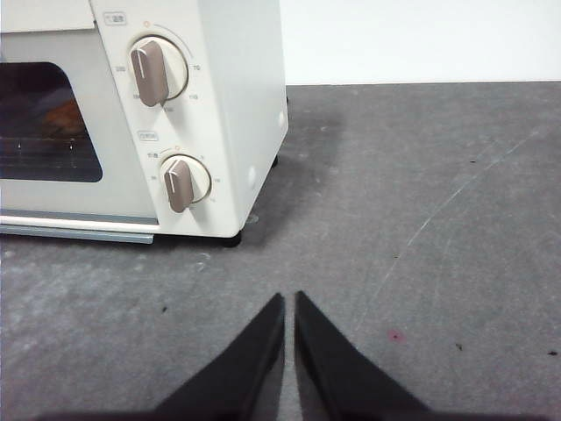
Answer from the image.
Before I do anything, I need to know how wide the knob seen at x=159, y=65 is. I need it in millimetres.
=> 29
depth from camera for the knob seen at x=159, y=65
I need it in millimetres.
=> 225
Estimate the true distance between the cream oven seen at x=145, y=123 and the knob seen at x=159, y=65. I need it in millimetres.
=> 45
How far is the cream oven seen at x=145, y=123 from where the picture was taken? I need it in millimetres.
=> 257
